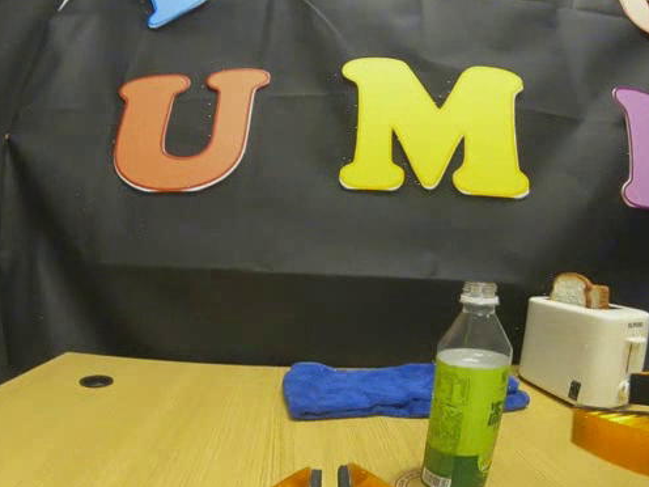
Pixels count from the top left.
**Camera distance of the bottle at (467,398)?**
0.266 metres.

**What's the distance to the point at (147,101) from the camera position?**
0.804 metres.

**Quick one: depth of the point at (505,318)?**
0.694 metres.

